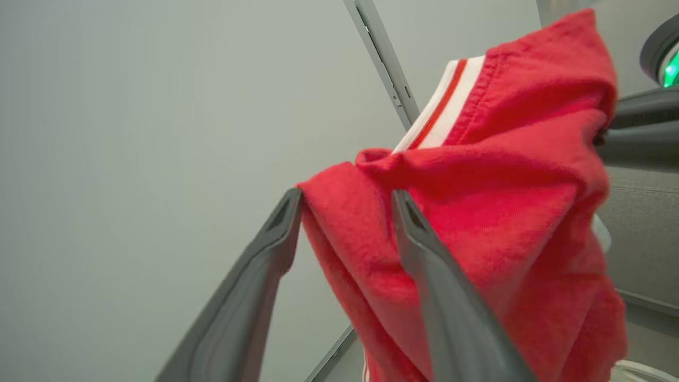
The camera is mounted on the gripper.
How far apart, point to point, are point (115, 146) and point (64, 338)?
A. 0.141 meters
B. 0.207 meters
C. 0.304 meters
D. 0.096 meters
Answer: C.
How far apart, point to point, are point (156, 349) and point (192, 32)?
A. 1.021 meters
B. 0.556 meters
C. 1.875 meters
Answer: B.
Is point (246, 96) nearer to the camera than point (115, 146), or the other way round?
A. point (246, 96)
B. point (115, 146)
Answer: B.
distance from camera to point (66, 236)?
A. 0.522 meters
B. 0.359 meters
Answer: B.
Estimate depth: point (156, 349).
A. 0.451 meters
B. 0.649 meters
Answer: A.
